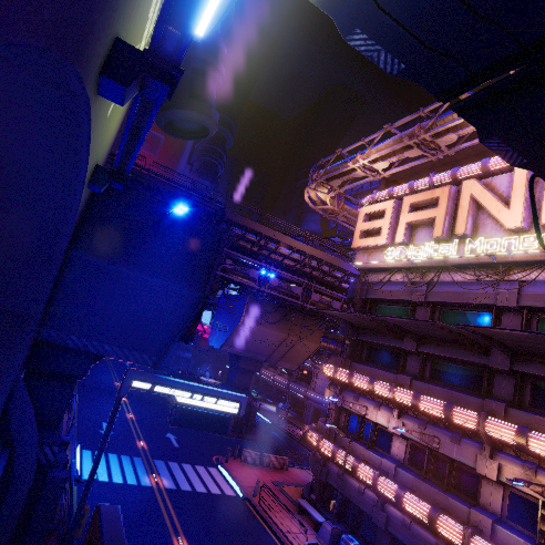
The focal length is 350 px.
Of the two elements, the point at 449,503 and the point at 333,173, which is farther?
the point at 333,173

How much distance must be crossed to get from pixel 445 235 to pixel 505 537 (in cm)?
1373

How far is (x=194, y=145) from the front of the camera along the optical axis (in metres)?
67.6

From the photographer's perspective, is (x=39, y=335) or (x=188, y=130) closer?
(x=39, y=335)

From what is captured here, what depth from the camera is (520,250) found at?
1774 cm

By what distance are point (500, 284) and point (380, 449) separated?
11790 mm

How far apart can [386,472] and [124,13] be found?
23.3 metres

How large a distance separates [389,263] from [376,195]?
657 cm

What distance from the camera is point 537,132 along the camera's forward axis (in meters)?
8.01

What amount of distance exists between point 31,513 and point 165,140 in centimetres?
7180

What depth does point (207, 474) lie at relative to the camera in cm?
2581

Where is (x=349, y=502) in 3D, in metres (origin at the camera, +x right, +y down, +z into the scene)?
(4.61, 14.03, 23.48)

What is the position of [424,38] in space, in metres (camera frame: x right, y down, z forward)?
(2.74, -4.27, 6.36)

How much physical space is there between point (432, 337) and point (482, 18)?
1763 centimetres

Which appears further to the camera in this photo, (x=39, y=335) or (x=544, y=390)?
(x=544, y=390)

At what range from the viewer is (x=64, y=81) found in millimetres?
3313

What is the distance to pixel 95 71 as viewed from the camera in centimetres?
354

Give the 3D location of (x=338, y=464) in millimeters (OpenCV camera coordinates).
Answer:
(4121, 12281, 24359)

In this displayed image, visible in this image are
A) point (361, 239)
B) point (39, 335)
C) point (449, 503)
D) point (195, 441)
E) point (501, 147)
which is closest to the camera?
point (501, 147)

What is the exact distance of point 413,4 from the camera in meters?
5.81

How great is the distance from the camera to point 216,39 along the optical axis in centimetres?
1350

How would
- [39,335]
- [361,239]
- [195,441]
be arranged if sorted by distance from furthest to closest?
[195,441]
[361,239]
[39,335]

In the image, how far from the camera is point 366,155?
25.6m
